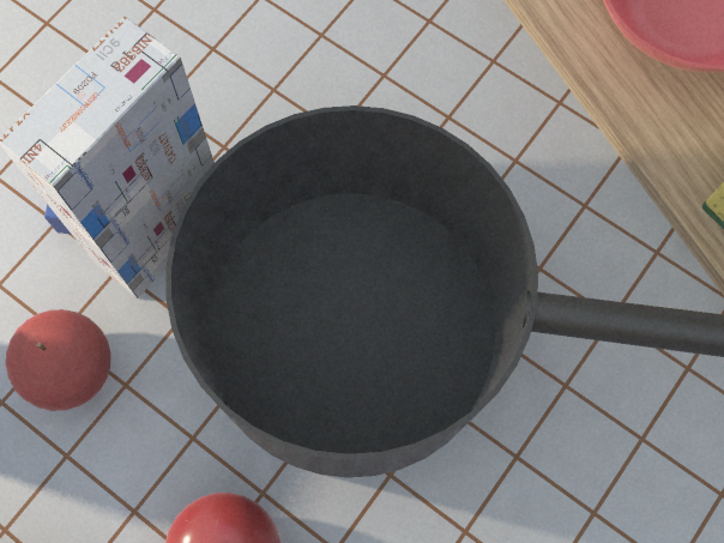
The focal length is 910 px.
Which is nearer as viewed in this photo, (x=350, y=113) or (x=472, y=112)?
(x=350, y=113)

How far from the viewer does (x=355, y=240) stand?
61.1 centimetres

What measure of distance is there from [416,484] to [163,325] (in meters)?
0.194

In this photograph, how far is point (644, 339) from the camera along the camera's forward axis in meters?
0.472

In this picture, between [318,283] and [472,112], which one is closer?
[318,283]

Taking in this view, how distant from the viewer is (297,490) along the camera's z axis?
22.09 inches

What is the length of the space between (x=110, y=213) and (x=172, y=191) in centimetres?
5.5

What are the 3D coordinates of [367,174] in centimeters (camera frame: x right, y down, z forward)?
(0.3, -6.3, 59.2)

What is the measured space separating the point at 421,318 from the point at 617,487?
0.526 feet

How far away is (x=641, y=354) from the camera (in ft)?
1.945

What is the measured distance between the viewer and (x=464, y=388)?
1.901ft

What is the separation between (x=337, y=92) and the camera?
651 millimetres

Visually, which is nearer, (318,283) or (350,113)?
(350,113)

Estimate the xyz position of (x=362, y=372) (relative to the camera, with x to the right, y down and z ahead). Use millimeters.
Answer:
(0, 65, 582)

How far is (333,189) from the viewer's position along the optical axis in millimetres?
614

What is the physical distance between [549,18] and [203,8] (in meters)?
0.254

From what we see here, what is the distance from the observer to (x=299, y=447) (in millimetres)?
456
